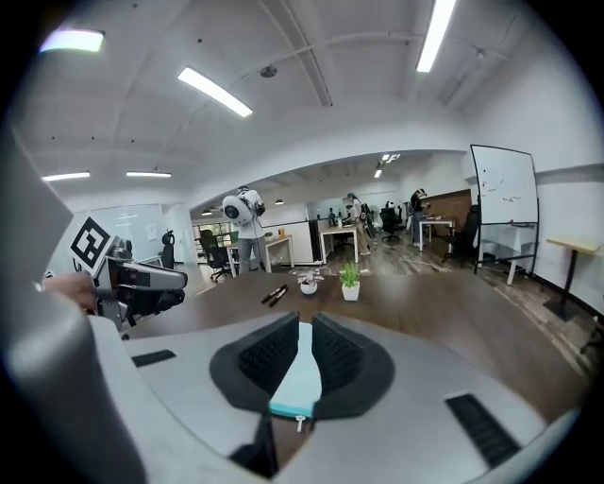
(1) Along the camera's depth axis, how much farther is the point at (402, 139) than the point at (337, 296)?
Solution: around 150.1 cm
(2) Taking 57 cm as the threshold, is the point at (408, 319) beyond it from the camera?
Solution: no
(3) The point at (374, 132) or the point at (363, 302), farther from camera?
Solution: the point at (374, 132)
(4) How far is the point at (408, 279) from me, looking through this camera?
Solution: around 48.4 cm
(5) distance from camera to the point at (379, 299)?
Solution: around 40.7 cm
(6) Can you measure the point at (379, 299) to the point at (363, 302)?
Solution: around 5.3 cm
(7) how far the point at (408, 319) from the point at (408, 279)
Solution: around 24.6 cm
